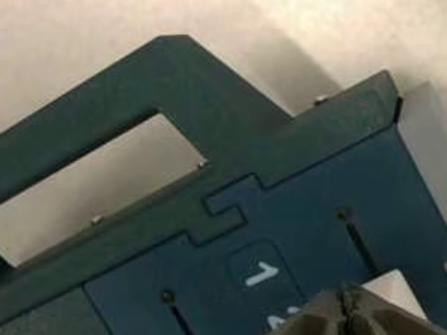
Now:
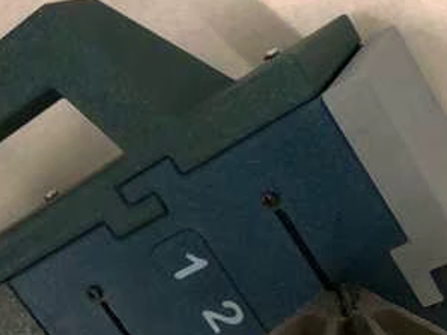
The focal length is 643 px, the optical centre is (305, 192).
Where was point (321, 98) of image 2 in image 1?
[395, 127]
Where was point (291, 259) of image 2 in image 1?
[355, 268]
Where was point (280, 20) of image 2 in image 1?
[324, 72]
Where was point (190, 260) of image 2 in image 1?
[262, 268]
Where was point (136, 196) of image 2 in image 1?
[219, 207]
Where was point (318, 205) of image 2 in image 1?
[384, 220]
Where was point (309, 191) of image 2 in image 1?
[377, 208]
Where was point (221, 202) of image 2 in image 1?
[297, 215]
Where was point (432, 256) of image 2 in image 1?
out of view
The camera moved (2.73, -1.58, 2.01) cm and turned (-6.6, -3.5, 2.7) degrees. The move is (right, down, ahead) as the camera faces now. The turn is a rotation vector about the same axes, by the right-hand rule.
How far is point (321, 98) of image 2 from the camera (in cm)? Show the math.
In image 1: (395, 127)
Lens distortion: small
Corrected for the turn = (395, 127) rotated by (6.6, 3.5, -2.7) degrees = (433, 45)
Shift in x = 433 - 321 = 112 px
Pixels from centre = 433 - 305 = 128 px
Depth = (focal length · move right - pixels from centre · move ahead) / shift = (643 · 2.73 - 128 · 2.01) / 112 = (1755.39 - 257.28) / 112 = 1498.11 / 112 = 13.4 cm
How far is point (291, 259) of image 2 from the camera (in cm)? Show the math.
In image 1: (355, 268)
Lens distortion: small
Corrected for the turn = (355, 268) rotated by (6.6, 3.5, -2.7) degrees = (396, 190)
Shift in x = 396 - 291 = 105 px
Pixels from centre = 396 - 305 = 91 px
Depth = (focal length · move right - pixels from centre · move ahead) / shift = (643 · 2.73 - 91 · 2.01) / 105 = (1755.39 - 182.91) / 105 = 1572.48 / 105 = 15.0 cm
